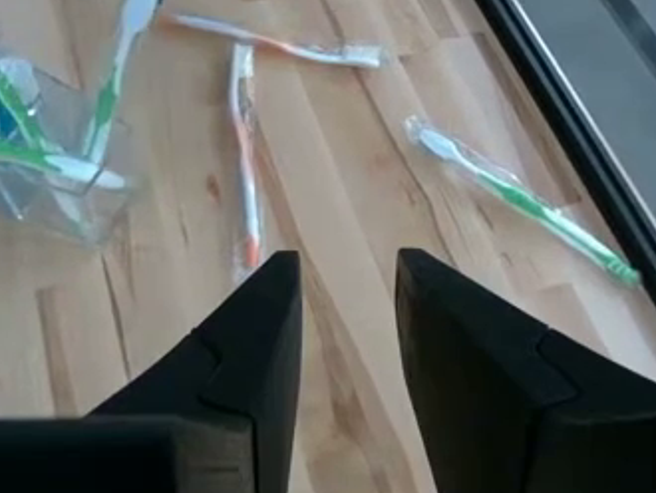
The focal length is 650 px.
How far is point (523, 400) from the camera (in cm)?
6.6
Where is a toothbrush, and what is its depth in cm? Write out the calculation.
Position in the image: (497, 181)
Opposite edges: (406, 121), (639, 278)
Size in the image = √((639 − 406)² + (278 − 121)²) = 281 px
Physical size ≈ 20.1 cm
Distance = focal length × physical size ÷ size in the image = 650 × 20.1 ÷ 281 = 46.5 cm
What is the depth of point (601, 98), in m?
1.66
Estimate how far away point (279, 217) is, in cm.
45.5
